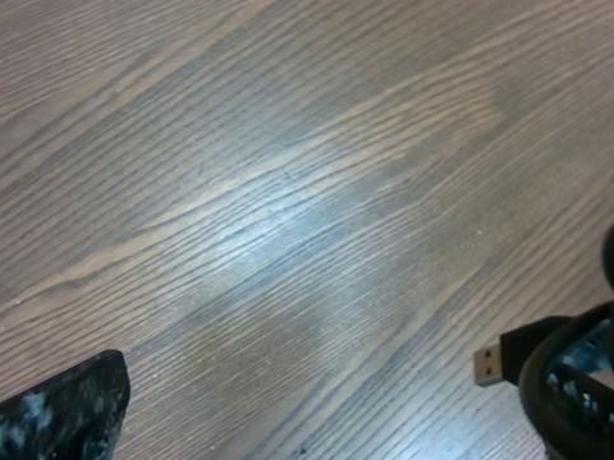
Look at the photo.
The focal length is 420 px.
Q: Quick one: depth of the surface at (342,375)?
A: 307 millimetres
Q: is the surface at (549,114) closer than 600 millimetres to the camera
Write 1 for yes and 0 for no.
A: 1
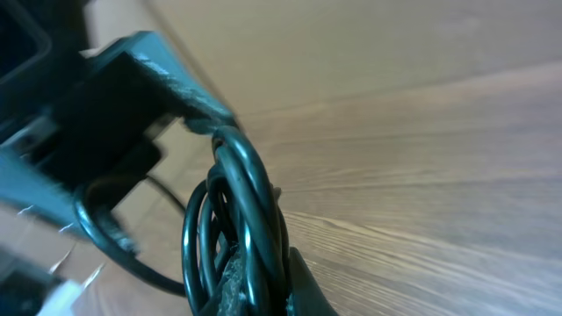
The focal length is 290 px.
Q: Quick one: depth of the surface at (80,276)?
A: 825 millimetres
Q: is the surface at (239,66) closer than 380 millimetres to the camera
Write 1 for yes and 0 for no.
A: 0
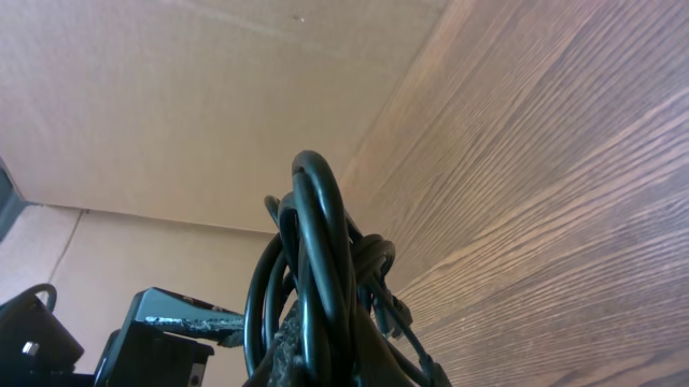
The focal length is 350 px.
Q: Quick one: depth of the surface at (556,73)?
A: 367 millimetres
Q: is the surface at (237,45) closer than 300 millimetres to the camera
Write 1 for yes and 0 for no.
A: 0
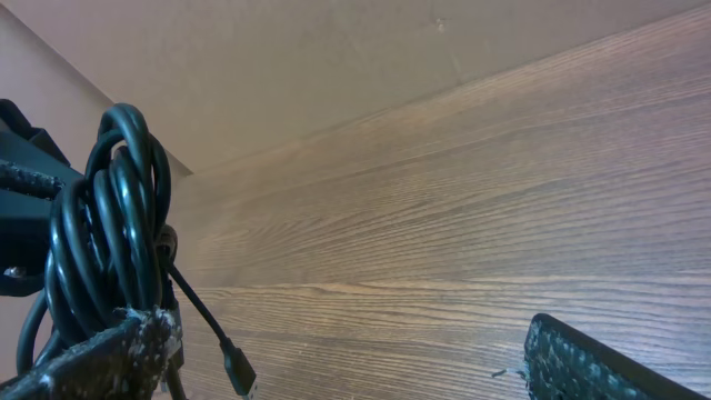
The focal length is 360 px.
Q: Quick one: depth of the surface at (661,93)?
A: 404 millimetres
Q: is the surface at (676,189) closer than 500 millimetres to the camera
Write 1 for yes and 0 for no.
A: 1
